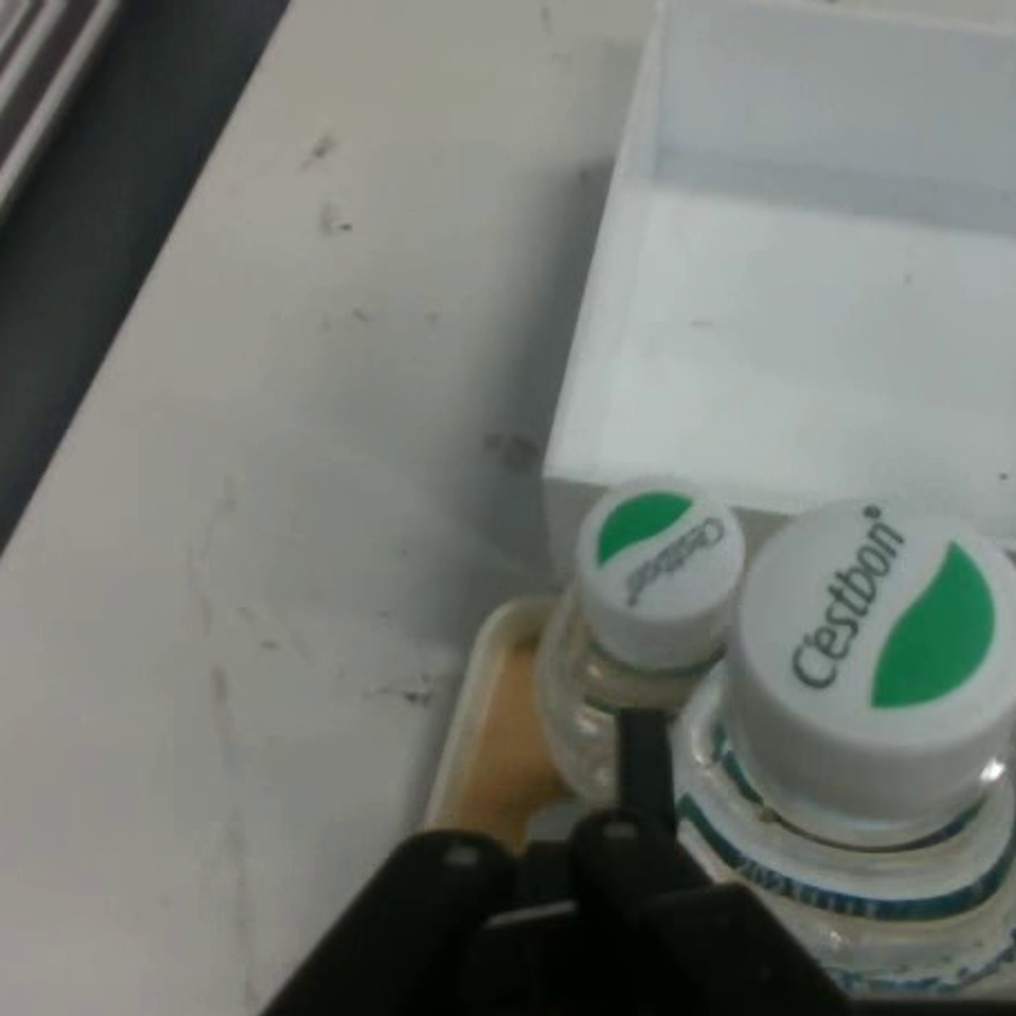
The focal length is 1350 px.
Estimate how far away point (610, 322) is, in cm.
46.3
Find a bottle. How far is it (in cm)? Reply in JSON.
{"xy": [858, 731], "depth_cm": 13.9}
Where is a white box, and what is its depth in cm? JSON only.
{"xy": [976, 273], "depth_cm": 50.6}
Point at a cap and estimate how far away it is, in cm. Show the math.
Location: (659, 563)
Endpoints: (660, 481), (660, 668)
Span in the image = 668 - 481 = 187 px
True span ~ 3.6 cm
Depth = focal length * true span / span in the image = 1350 * 3.6 / 187 = 26.0 cm
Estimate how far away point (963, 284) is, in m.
0.504
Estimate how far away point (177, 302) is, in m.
0.510
